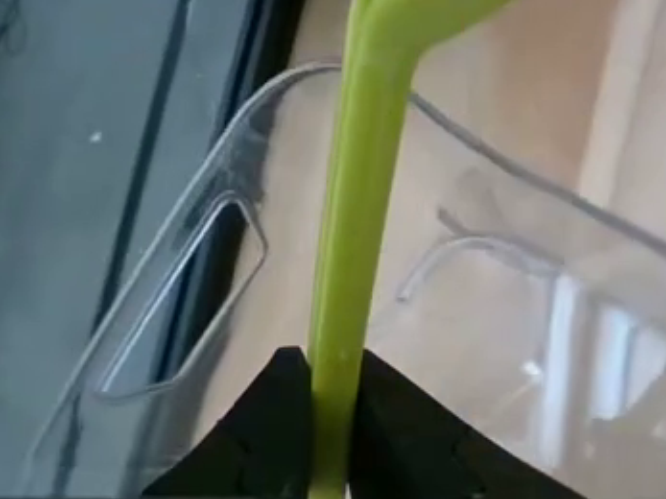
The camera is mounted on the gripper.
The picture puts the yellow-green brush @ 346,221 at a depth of 8 cm.
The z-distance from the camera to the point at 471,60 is 23 cm.
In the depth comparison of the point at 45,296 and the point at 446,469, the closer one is the point at 446,469.
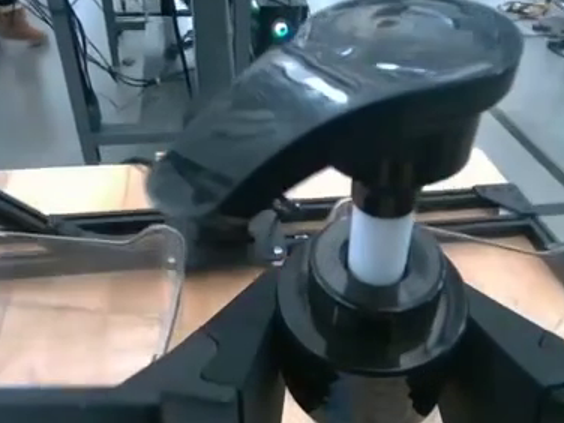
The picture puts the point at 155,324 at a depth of 46 cm.
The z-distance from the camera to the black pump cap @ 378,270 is 8 cm.
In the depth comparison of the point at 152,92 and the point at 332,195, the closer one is the point at 332,195.
